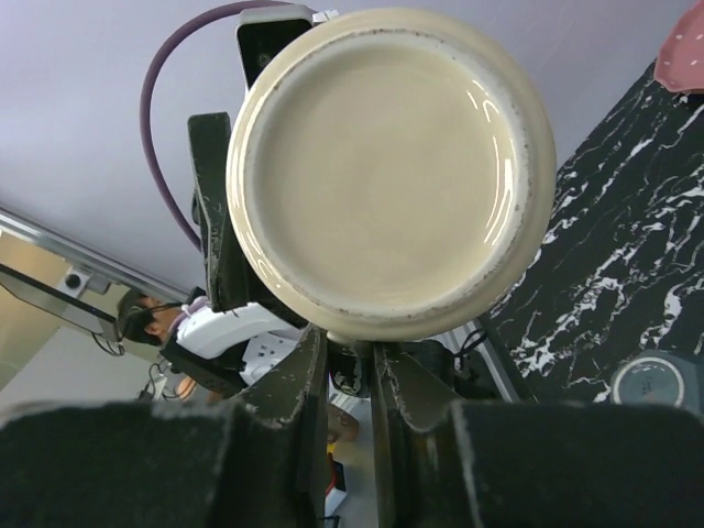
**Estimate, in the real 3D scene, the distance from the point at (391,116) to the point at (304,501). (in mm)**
79

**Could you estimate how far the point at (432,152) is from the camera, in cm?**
9.9

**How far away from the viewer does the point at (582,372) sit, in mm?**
465

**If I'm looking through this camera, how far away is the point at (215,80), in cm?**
61.7

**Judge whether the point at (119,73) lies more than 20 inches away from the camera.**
Yes

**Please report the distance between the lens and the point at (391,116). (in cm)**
9.9

